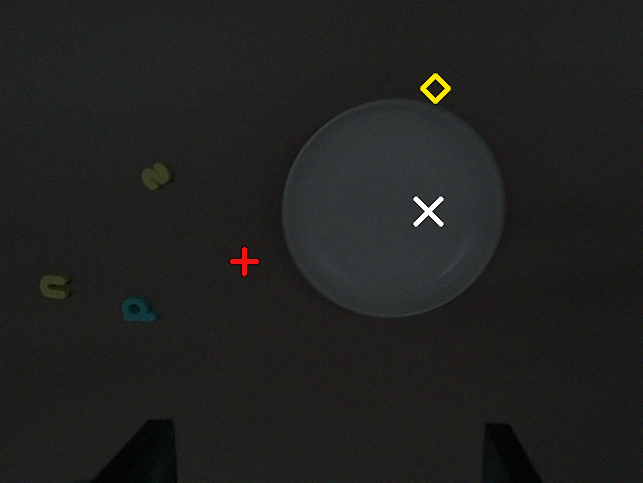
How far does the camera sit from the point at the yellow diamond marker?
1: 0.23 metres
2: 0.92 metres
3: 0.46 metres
3: 0.46 metres
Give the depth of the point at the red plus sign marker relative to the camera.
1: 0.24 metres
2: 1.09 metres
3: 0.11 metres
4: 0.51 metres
4: 0.51 metres
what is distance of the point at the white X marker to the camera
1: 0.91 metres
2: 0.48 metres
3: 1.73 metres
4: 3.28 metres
2: 0.48 metres
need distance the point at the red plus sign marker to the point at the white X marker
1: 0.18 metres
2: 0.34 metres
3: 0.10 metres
1: 0.18 metres
